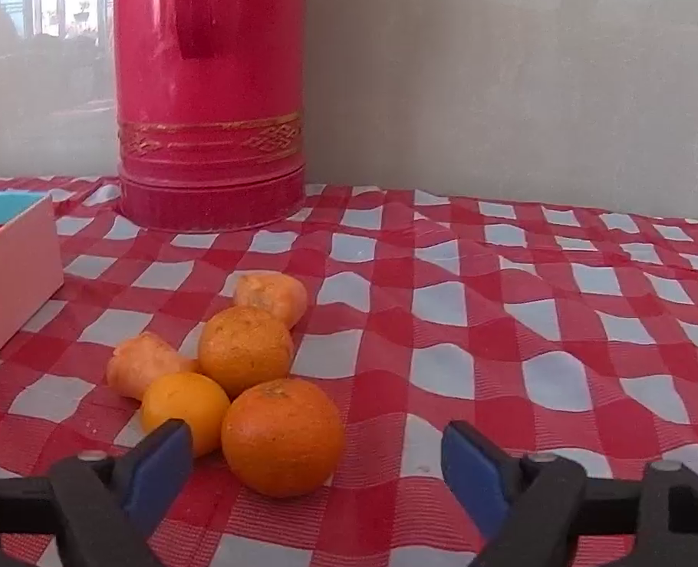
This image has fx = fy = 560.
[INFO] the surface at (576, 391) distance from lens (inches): 9.3
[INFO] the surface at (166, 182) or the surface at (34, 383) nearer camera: surface at (34, 383)
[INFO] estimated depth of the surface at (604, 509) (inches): 3.2
